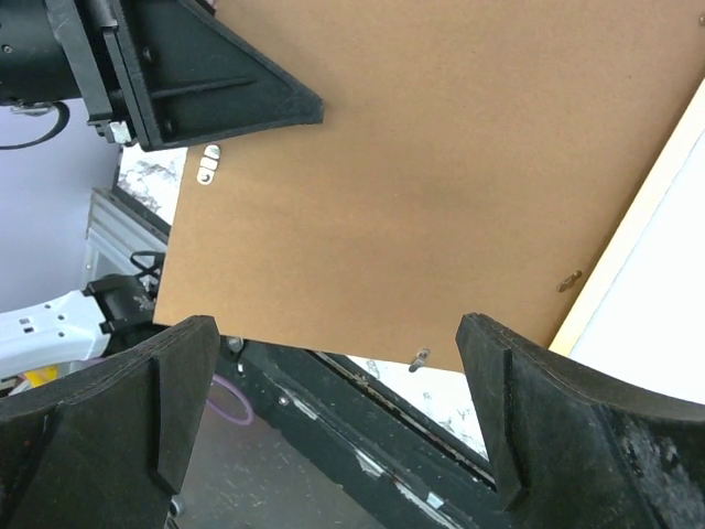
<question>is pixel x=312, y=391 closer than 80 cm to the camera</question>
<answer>Yes.</answer>
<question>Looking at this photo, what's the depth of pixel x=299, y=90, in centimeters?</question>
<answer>Approximately 20.8 cm.</answer>
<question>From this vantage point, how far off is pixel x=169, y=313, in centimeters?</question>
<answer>Approximately 25.3 cm.</answer>
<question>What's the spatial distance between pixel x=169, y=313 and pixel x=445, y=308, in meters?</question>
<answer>Approximately 0.178 m.</answer>
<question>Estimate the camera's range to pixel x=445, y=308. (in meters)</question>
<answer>Approximately 0.300 m.</answer>
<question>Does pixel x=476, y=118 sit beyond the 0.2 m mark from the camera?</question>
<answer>Yes.</answer>
